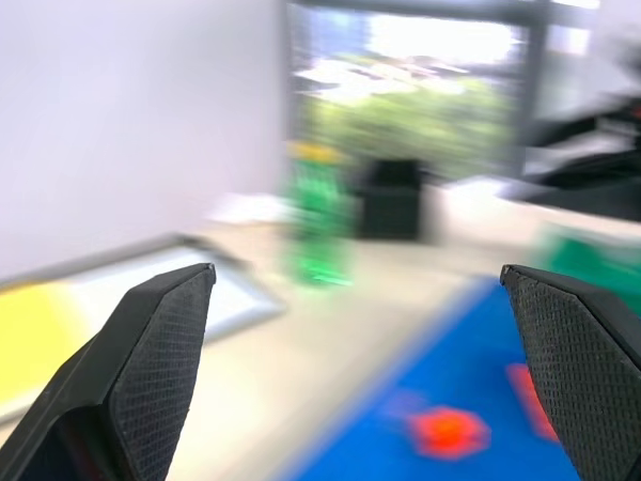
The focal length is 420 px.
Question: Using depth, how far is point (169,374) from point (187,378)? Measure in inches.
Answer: They're about 0.3 inches apart.

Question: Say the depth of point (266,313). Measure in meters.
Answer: Estimated at 0.435 meters.

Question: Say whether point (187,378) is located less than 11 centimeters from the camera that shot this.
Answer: yes

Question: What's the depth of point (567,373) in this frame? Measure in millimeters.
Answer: Roughly 75 millimeters from the viewpoint.

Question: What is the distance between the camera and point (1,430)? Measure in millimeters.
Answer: Looks like 296 millimeters.

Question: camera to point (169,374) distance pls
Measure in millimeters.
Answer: 74 millimeters, roughly.

